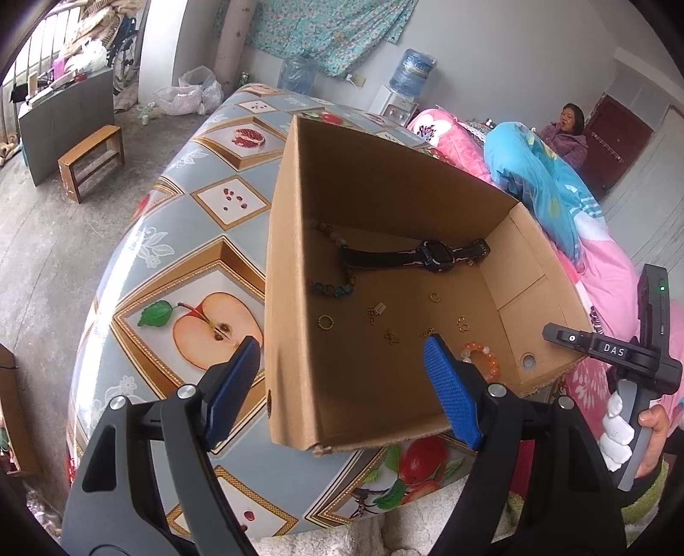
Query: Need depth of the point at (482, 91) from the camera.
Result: 163.8 cm
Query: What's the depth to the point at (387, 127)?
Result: 58.4 cm
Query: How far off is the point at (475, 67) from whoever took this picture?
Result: 147.1 cm
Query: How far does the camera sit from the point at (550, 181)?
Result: 45.4 cm
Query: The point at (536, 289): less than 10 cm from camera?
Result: no
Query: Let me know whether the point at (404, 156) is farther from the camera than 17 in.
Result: no
